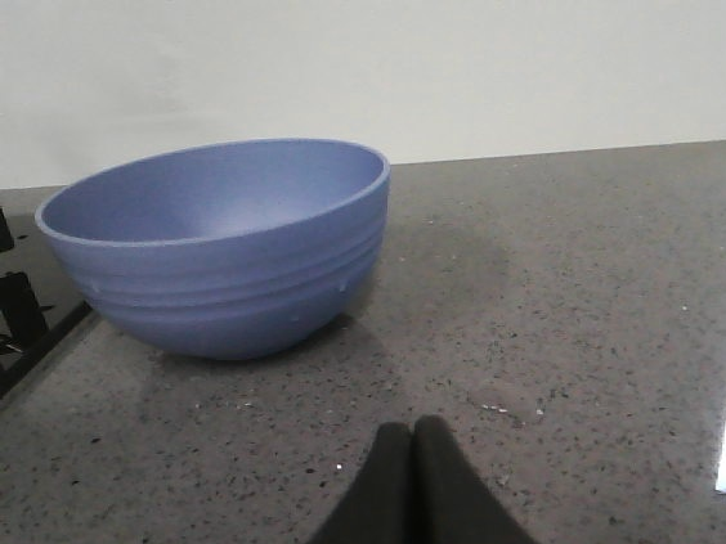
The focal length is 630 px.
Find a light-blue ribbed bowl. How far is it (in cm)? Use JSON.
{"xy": [225, 246], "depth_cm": 21.8}
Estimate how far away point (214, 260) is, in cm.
22.0
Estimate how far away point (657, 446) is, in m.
0.215
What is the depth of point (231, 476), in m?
0.218
